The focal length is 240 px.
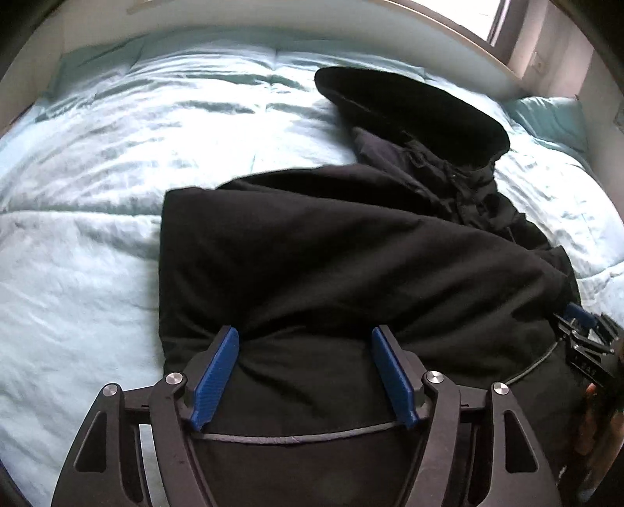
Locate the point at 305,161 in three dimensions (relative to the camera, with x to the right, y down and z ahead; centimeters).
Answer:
(-0.2, -8.8, 18.9)

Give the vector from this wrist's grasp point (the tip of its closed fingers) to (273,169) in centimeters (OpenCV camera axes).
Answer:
(-2.8, -11.1, 4.8)

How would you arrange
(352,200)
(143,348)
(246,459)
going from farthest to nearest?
(352,200)
(143,348)
(246,459)

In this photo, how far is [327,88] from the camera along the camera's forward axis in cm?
24.1

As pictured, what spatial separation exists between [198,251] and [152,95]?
32.8cm

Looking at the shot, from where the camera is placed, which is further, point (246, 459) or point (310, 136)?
point (310, 136)

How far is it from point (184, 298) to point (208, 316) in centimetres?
1.6

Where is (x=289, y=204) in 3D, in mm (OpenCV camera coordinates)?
(-10, -31, 118)

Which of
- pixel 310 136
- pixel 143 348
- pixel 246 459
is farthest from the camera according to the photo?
pixel 310 136

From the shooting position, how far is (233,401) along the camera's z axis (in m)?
0.092

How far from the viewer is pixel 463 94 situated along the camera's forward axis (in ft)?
1.464

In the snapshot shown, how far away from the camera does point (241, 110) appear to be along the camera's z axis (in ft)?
0.756

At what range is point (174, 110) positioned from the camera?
0.213 meters

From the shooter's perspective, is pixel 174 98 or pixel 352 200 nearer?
pixel 352 200

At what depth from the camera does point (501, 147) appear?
0.234 meters

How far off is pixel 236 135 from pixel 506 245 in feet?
0.789

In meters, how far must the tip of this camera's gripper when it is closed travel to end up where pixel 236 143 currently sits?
0.170

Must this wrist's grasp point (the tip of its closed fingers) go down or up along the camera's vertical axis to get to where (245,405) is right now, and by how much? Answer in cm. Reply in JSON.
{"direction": "down", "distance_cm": 2.7}

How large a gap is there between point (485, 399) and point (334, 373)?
2.64 inches

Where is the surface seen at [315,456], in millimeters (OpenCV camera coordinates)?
(3, 78, 77)

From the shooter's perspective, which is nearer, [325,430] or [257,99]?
[325,430]

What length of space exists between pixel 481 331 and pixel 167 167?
244 millimetres

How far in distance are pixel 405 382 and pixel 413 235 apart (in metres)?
0.075

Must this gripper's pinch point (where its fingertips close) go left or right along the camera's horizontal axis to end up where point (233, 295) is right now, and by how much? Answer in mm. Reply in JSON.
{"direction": "left", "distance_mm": 37}

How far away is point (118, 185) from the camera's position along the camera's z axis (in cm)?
13.9

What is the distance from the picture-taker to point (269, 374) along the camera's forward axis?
0.334 ft

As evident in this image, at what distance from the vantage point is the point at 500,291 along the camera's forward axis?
10.9 centimetres
